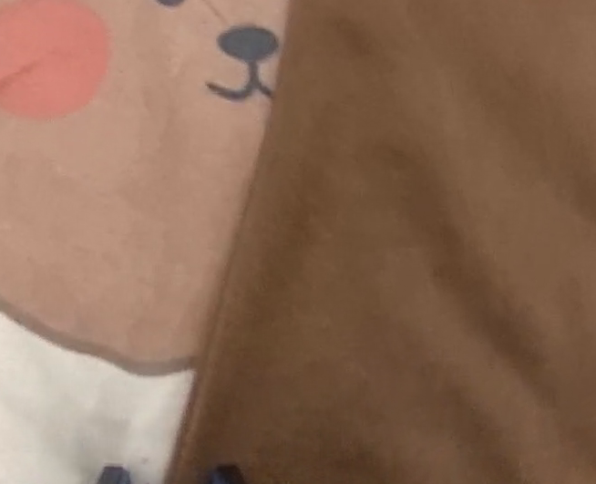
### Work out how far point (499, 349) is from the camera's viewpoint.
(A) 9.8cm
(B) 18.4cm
B

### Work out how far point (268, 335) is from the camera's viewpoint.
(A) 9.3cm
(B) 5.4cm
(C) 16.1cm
C

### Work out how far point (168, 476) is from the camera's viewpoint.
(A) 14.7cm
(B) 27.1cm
A

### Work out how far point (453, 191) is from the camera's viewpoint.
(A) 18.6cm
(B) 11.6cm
A

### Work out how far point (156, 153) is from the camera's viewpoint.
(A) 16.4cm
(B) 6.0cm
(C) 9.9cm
A

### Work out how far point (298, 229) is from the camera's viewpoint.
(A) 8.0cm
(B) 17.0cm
B

